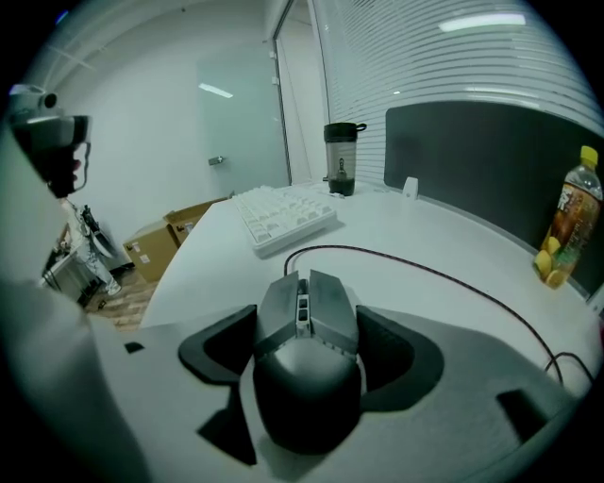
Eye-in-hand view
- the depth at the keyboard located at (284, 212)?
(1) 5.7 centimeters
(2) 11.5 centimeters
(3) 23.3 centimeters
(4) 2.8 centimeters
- 3
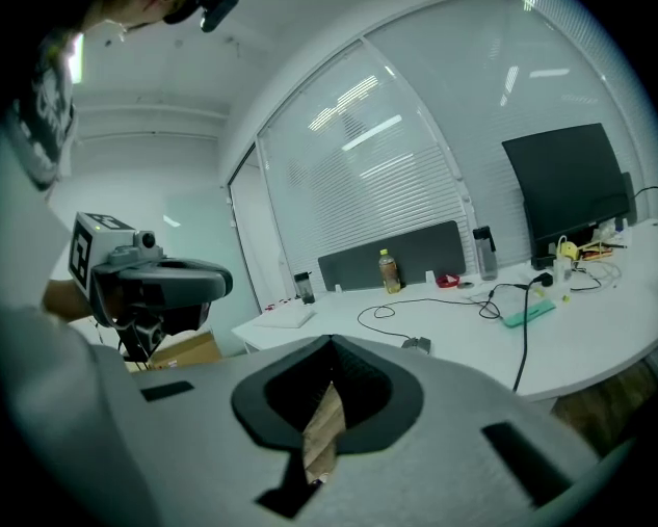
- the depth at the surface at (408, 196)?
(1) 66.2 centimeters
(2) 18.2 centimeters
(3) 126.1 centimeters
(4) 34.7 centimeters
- 1
